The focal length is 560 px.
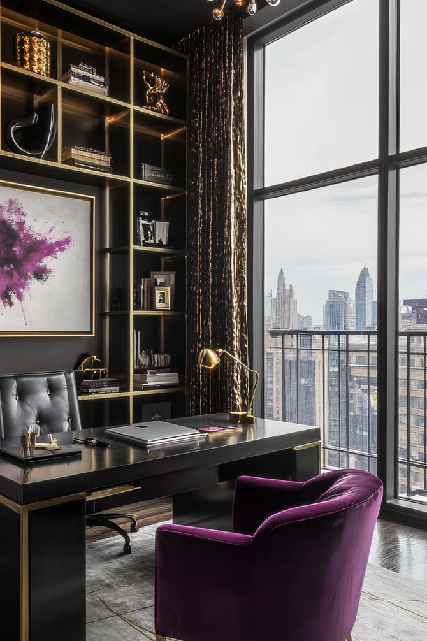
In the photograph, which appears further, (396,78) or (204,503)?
(396,78)

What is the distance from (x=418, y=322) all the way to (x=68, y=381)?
6.82 ft

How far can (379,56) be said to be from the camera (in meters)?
3.47

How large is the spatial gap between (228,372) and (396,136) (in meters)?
1.86

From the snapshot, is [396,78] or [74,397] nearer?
[74,397]

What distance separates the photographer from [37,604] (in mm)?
1568

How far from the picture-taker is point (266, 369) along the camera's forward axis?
14.1 feet

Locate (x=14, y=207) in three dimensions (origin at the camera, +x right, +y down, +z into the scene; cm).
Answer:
(-126, -72, 347)

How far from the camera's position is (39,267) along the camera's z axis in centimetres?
361

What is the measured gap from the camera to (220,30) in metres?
4.06

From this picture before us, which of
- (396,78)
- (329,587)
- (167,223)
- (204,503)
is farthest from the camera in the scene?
(167,223)

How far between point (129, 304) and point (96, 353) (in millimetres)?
474

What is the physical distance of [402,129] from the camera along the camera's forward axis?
3434 mm

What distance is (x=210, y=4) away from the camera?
3.83 metres

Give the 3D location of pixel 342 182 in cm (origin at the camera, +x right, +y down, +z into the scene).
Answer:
(84, -91, 375)

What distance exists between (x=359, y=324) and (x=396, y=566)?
1561mm

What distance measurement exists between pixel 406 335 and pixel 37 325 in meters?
2.33

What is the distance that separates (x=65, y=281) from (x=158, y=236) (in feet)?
2.79

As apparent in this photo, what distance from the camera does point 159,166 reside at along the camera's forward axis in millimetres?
4526

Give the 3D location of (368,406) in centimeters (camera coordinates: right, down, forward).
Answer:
(104, 58, 391)

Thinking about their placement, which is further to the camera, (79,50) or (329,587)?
(79,50)

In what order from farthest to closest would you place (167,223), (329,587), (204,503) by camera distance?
(167,223), (204,503), (329,587)

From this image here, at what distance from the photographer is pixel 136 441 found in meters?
2.07
